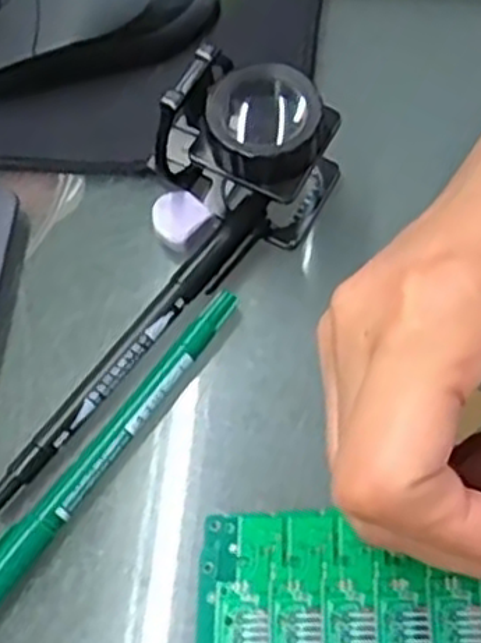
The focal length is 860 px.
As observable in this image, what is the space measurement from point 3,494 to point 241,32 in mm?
213

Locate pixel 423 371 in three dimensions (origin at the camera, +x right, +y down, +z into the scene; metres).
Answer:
(0.037, 0.010, 0.175)

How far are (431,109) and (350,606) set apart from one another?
8.12 inches

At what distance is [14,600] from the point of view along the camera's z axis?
26.9cm

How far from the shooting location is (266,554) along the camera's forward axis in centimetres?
22.4

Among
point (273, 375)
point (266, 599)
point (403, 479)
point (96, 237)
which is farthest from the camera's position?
point (96, 237)

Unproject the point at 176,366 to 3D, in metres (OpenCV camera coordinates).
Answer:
(-0.021, 0.015, 0.289)

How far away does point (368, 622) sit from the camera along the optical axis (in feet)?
0.697

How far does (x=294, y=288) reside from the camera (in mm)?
309

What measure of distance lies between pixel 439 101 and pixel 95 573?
22.0 cm

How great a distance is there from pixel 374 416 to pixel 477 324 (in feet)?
0.095

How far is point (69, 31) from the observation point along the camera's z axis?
1.107ft

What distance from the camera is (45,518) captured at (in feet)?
0.883

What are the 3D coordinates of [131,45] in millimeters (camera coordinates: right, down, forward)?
(-44, -113, 348)

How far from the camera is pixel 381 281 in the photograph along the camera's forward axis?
195mm

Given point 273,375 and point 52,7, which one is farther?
point 52,7

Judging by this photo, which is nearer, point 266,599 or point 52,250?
point 266,599

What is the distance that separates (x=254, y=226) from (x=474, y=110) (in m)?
0.107

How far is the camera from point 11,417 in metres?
0.297

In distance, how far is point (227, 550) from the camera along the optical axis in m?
0.225

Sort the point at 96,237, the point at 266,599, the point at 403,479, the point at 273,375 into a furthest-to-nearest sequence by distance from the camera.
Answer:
the point at 96,237 → the point at 273,375 → the point at 266,599 → the point at 403,479

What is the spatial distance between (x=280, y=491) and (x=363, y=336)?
95 mm

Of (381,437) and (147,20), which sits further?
(147,20)
